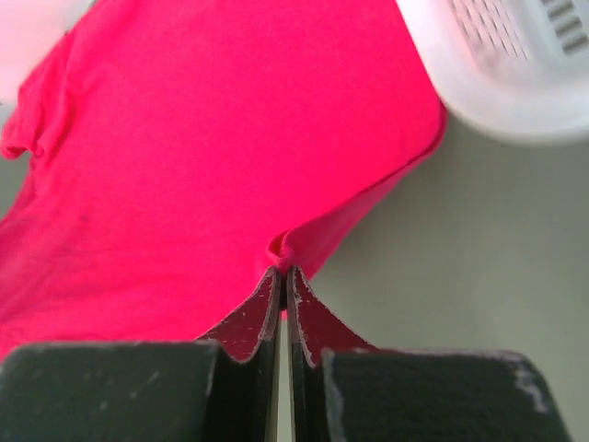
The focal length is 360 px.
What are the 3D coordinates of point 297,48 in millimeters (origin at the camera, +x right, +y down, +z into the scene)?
(3, -133, 272)

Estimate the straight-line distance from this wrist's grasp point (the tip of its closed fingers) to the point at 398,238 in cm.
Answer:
12.4

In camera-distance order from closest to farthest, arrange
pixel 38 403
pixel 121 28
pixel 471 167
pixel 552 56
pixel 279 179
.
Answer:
pixel 38 403 → pixel 552 56 → pixel 471 167 → pixel 279 179 → pixel 121 28

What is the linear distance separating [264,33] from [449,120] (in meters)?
0.16

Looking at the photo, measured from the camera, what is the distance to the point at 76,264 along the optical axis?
17.06 inches

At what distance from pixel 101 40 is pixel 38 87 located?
0.15 meters

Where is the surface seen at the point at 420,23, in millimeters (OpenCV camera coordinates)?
(45, -72, 128)

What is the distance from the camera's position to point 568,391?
201 mm

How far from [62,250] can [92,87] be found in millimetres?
208

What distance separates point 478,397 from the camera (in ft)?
0.10

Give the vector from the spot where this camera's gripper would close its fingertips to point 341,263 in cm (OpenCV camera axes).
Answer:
(4.0, 1.0, 12.5)

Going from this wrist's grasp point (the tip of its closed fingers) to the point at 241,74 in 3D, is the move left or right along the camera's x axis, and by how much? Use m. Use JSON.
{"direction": "left", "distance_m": 0.041}

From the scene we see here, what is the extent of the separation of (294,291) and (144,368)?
0.268 feet

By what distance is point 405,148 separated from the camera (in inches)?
9.26

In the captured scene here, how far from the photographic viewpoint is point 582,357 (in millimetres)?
195

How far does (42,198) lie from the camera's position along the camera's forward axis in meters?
0.50

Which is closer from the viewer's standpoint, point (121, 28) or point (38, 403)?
point (38, 403)

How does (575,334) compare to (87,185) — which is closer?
(575,334)

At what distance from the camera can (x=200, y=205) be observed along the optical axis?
1.110 feet

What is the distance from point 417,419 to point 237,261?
28.8 cm

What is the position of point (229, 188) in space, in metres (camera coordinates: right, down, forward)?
(-0.057, -0.032, 0.319)

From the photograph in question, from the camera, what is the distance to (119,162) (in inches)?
16.17

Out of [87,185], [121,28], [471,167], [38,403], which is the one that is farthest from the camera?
[87,185]

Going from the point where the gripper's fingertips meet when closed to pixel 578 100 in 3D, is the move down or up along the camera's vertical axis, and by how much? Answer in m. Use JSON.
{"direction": "up", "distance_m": 0.057}

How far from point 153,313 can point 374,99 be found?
277 millimetres

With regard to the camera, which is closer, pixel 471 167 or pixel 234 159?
pixel 471 167

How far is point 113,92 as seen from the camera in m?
0.41
